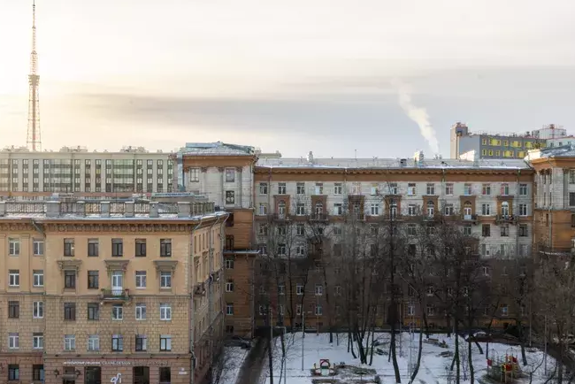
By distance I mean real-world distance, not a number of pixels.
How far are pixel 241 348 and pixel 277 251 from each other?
10.9m

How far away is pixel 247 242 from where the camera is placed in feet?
254

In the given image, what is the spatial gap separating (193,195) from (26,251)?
1970 cm

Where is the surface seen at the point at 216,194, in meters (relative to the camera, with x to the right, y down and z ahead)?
(-7.93, 0.27, 78.14)

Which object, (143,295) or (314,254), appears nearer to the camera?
(143,295)

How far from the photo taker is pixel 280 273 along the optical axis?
75728mm

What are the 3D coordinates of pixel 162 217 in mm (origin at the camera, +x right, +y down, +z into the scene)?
(-9207, 1871, 51722)

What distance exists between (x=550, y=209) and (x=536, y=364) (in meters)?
21.6

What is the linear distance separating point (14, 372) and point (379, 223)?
41.9m

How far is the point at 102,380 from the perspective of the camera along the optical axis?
51.4 m

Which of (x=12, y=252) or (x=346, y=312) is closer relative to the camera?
(x=12, y=252)

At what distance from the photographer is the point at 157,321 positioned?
2034 inches

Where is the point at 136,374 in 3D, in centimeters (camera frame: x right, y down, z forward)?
(-1110, 1349, 5176)

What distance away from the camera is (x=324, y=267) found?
78533mm

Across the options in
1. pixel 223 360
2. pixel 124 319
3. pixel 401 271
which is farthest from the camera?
pixel 401 271

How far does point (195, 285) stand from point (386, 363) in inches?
810

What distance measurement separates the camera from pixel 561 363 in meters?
48.6

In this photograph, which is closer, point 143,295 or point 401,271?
point 143,295

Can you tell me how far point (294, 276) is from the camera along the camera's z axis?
77.7 meters

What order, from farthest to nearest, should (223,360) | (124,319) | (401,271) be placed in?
1. (401,271)
2. (223,360)
3. (124,319)

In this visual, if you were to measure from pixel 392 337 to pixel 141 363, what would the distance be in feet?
66.5

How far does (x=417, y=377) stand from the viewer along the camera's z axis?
5804 centimetres

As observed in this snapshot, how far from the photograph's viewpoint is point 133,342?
51629 mm
